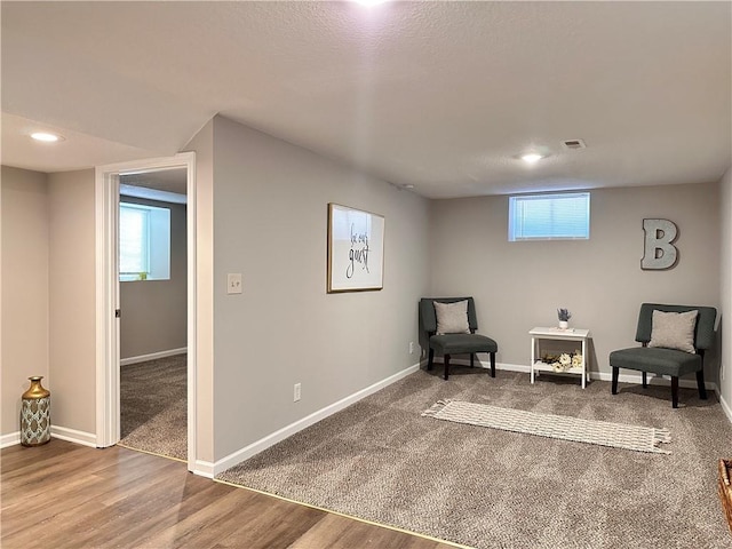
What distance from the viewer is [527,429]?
3.84 metres

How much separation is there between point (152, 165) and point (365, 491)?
231 cm

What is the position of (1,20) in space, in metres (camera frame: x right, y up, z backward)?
(-1.27, 0.89, -1.78)

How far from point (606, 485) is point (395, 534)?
1.32 m

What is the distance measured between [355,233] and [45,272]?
2358 millimetres

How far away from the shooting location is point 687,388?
511cm

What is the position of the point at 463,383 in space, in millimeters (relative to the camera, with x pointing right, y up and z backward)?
(1011, -1130, -5289)

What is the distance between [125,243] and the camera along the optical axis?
20.4 ft

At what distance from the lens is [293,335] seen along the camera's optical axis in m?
3.65

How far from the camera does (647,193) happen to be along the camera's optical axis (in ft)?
17.5

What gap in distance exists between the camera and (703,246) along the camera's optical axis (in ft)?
16.8

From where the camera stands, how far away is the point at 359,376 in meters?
4.60

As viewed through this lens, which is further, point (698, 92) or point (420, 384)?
point (420, 384)

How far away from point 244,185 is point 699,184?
14.9ft

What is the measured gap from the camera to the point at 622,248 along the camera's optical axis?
5.46 meters

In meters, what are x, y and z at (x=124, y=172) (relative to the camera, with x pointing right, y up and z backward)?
(-1.58, 0.67, -3.34)

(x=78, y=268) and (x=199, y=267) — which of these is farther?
(x=78, y=268)

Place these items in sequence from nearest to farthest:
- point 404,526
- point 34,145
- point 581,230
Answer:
point 404,526 < point 34,145 < point 581,230

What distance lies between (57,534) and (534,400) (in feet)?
12.3

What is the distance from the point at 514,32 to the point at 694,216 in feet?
14.1

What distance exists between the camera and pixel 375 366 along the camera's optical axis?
16.1 ft

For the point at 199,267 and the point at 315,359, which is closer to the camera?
the point at 199,267

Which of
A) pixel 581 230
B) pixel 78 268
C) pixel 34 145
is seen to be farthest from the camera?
pixel 581 230
